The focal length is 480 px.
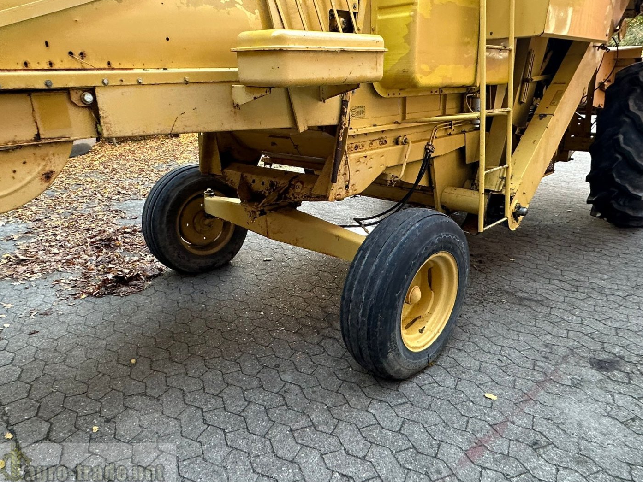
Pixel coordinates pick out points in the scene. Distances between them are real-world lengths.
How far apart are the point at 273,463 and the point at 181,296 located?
6.32ft

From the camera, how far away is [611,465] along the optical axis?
213 cm

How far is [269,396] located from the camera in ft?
8.66

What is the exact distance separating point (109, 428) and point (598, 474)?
2.33 m

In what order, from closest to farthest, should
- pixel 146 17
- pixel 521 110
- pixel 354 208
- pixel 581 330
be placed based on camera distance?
1. pixel 146 17
2. pixel 581 330
3. pixel 521 110
4. pixel 354 208

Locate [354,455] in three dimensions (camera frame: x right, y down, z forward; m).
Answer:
(0.16, 1.01, 2.24)

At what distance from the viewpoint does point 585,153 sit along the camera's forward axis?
1058 cm

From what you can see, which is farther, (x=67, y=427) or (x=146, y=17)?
(x=67, y=427)

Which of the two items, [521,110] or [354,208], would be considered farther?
[354,208]

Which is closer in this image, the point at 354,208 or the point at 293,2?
the point at 293,2

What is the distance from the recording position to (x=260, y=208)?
3.22 meters

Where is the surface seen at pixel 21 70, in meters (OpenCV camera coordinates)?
(-1.01, -0.58, 1.64)

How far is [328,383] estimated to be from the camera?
2.74 m

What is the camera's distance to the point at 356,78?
203cm

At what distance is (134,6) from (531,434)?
2591 millimetres

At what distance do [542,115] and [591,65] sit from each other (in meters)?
0.71

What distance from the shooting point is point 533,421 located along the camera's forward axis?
2406 millimetres

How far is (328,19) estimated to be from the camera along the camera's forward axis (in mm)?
2326

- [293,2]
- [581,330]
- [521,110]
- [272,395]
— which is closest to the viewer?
[293,2]

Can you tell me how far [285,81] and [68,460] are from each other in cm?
199

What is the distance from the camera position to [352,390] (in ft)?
8.77

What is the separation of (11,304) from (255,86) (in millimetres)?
3090

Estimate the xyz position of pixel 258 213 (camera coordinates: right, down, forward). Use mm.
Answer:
(-429, -188, 3271)
